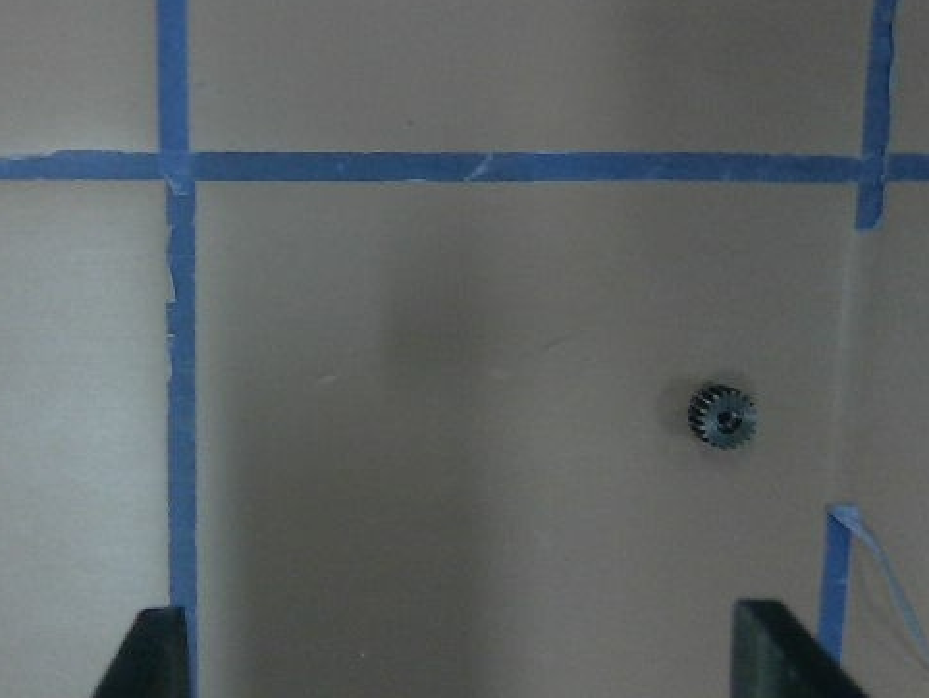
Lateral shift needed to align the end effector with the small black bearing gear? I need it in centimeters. 10.6 cm to the right.
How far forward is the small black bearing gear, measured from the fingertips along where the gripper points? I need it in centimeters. 16.0 cm.
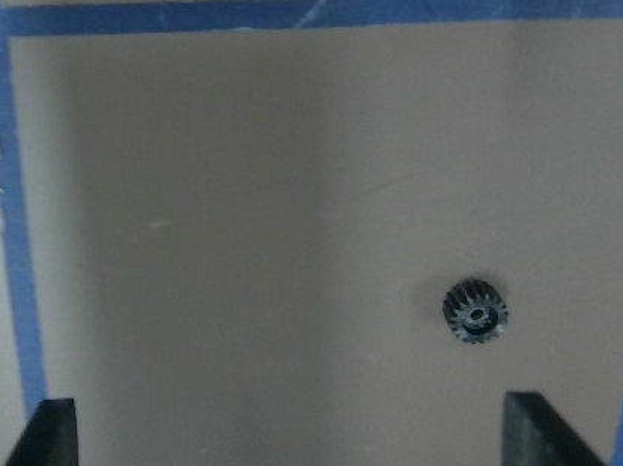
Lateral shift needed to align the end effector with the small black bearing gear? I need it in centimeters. 7.9 cm to the right.
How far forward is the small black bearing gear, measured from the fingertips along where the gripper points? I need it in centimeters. 10.3 cm.
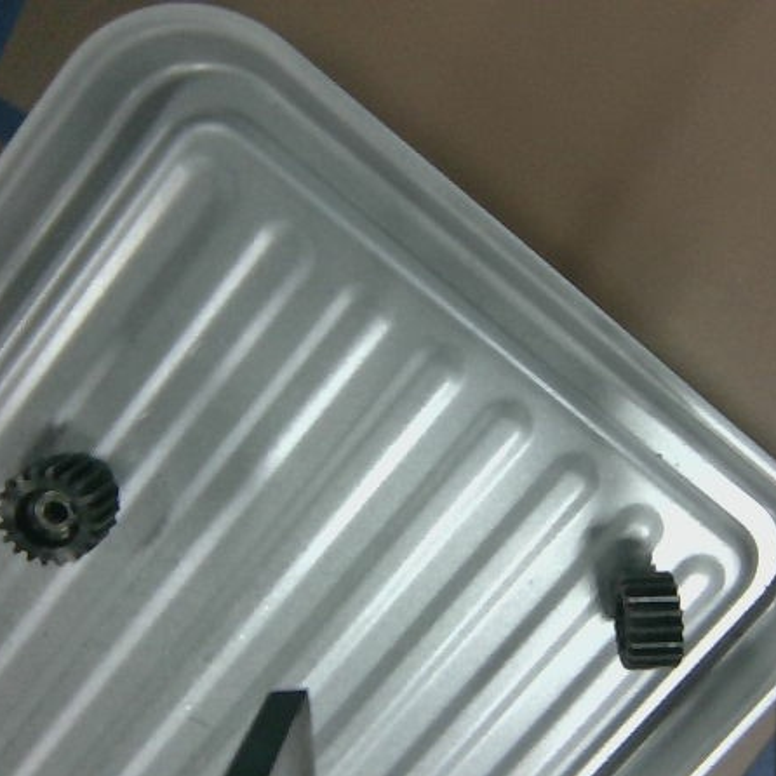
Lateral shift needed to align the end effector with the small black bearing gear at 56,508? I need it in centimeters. 11.9 cm to the left.
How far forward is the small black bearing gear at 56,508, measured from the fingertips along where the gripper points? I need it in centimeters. 4.8 cm.
